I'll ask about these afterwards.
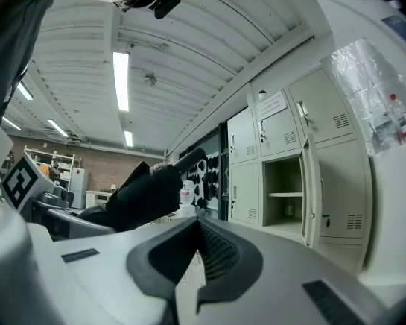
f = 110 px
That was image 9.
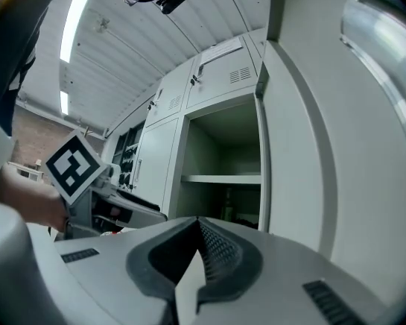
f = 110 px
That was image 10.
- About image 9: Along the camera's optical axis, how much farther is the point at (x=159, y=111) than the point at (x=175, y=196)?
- 2217 mm
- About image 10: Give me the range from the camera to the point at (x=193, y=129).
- 440 mm
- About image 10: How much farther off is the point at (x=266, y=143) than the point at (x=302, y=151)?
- 115 mm
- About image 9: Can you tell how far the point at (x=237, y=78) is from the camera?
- 1498 mm
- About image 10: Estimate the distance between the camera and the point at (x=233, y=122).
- 405 mm
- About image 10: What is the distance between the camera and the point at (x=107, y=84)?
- 1578 mm
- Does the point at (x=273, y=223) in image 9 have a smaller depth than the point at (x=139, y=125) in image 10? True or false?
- true
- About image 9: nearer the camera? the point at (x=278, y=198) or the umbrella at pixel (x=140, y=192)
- the umbrella at pixel (x=140, y=192)
